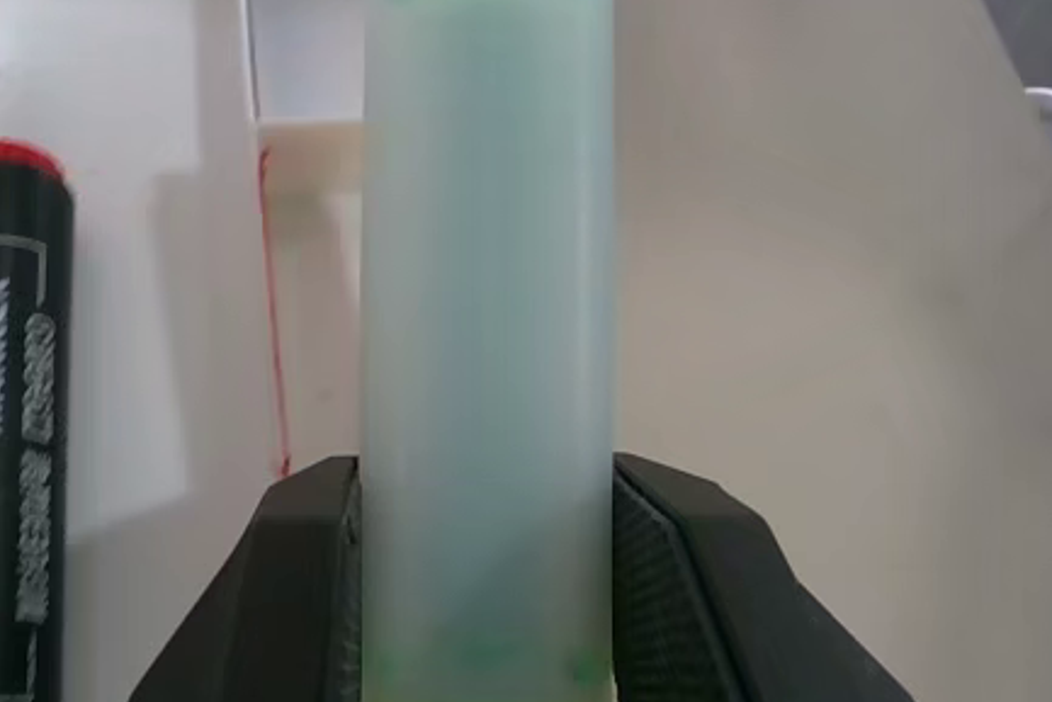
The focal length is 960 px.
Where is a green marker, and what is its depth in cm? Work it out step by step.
Location: (484, 285)
Endpoints: (363, 455), (613, 455)
Apparent size = 613 − 363 = 250 px
Physical size ≈ 2.4 cm
Depth = focal length × physical size / apparent size = 960 × 2.4 / 250 = 9.2 cm
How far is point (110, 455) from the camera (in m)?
0.131
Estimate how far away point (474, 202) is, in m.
0.091
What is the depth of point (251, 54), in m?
0.155
